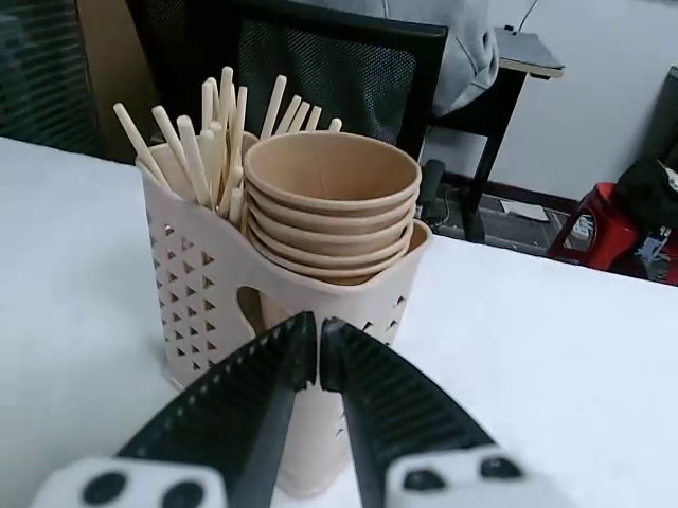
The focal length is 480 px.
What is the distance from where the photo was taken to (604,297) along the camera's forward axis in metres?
0.456

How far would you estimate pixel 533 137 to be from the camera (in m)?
1.853

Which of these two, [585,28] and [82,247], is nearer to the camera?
[82,247]

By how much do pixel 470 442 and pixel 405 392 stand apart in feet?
0.063

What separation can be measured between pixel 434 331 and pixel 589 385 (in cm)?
12.1

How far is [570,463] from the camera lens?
0.315m

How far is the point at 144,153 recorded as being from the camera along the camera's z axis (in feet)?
0.761

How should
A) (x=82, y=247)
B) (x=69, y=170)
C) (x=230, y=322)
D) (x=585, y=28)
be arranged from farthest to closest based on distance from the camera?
1. (x=585, y=28)
2. (x=69, y=170)
3. (x=82, y=247)
4. (x=230, y=322)

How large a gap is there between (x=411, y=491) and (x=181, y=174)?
0.207 m

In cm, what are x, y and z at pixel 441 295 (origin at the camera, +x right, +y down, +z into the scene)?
(9.7, 4.4, 43.4)

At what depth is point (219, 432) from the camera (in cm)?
8.9

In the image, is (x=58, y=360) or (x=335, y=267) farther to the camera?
(x=58, y=360)

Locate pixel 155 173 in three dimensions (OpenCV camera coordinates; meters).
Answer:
(-0.086, -0.036, 0.233)

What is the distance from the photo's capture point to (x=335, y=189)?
0.227 metres

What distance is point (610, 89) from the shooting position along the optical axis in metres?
1.692

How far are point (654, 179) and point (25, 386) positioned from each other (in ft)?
4.332

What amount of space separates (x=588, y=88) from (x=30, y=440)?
1.916 m

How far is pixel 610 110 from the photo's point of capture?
172.7 cm

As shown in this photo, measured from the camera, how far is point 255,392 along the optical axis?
102 mm

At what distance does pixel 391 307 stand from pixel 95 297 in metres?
0.282

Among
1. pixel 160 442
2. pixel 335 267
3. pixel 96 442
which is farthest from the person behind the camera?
pixel 96 442

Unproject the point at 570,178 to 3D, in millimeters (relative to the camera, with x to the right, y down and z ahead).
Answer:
(932, -271, 1900)

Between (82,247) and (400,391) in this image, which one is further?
(82,247)
